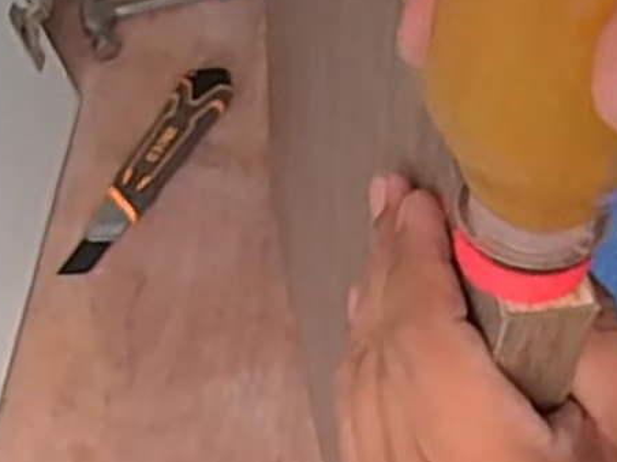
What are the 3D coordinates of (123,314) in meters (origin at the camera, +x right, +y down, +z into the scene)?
(-0.139, 0.063, 0.796)

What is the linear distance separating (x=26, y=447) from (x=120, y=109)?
1.068ft

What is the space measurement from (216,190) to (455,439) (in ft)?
2.062

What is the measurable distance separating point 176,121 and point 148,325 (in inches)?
7.13

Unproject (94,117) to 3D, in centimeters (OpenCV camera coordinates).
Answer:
(-18.2, -9.7, 90.3)

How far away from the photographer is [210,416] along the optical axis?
2.411ft

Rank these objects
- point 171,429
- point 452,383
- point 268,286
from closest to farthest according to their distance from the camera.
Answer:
point 452,383 → point 171,429 → point 268,286

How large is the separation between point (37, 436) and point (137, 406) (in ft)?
0.235

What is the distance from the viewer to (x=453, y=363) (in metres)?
0.255

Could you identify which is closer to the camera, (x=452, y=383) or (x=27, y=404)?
(x=452, y=383)

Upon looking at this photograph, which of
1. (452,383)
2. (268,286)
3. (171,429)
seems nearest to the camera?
(452,383)

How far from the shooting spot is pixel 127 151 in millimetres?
876

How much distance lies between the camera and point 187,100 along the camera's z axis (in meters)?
0.888

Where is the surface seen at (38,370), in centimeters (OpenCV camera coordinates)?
(-19.4, 10.1, 75.9)

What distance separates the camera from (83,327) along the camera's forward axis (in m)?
0.781

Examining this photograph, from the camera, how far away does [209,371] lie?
0.755m

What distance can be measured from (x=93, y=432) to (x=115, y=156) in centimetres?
24.4

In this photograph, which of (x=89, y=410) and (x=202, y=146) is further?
(x=202, y=146)

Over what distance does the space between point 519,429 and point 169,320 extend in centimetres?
56.3

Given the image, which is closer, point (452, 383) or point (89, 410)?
point (452, 383)

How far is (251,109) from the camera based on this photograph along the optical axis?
91.9 cm

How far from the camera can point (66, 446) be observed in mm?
724

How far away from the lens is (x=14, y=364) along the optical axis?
759mm
